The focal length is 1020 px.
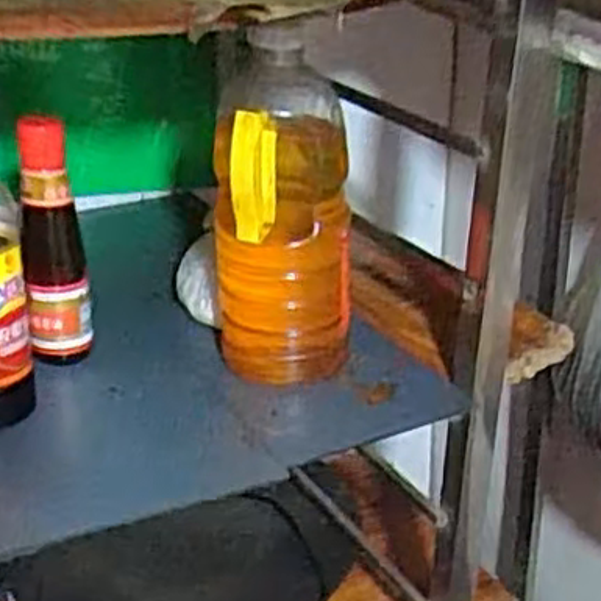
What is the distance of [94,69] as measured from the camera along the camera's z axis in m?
1.103

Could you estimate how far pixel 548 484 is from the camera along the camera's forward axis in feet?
4.000

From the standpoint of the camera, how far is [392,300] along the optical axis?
95.4 centimetres

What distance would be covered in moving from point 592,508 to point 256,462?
62.7cm

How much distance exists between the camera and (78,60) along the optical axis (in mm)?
1096

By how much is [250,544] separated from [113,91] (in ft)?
1.641

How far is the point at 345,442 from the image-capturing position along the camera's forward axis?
0.761 meters

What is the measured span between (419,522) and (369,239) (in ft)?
1.121

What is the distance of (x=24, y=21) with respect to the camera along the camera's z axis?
57.3 centimetres

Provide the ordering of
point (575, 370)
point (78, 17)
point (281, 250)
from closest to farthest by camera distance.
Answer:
1. point (78, 17)
2. point (281, 250)
3. point (575, 370)

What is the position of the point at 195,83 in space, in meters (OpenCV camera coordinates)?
(-0.108, -0.222, 1.099)

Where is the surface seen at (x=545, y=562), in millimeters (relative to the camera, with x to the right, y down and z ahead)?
(323, 344, 1295)

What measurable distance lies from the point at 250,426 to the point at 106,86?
50.1cm

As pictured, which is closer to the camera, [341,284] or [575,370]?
[341,284]

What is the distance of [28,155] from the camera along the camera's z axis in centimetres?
78.2

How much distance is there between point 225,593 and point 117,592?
106 mm

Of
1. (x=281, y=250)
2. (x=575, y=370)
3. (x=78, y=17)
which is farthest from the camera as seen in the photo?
(x=575, y=370)

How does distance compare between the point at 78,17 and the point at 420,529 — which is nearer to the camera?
the point at 78,17

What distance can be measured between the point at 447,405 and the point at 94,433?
0.895 feet

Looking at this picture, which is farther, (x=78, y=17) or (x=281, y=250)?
(x=281, y=250)

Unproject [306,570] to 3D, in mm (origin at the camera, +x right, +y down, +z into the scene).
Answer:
(6, 279, 1028)

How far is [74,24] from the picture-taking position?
59.4 centimetres

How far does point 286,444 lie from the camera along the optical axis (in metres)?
0.748
